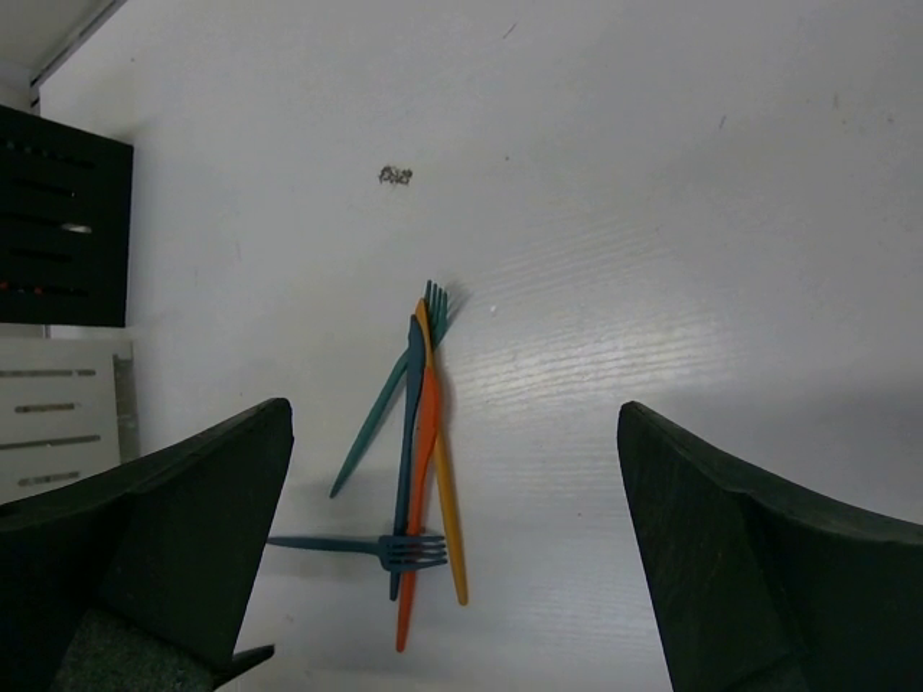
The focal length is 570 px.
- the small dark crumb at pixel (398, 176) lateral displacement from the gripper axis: 0.05 metres to the left
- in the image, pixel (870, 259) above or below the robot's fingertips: above
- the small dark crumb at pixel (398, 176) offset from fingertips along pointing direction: 0.25 metres
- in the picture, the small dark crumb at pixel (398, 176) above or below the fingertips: above
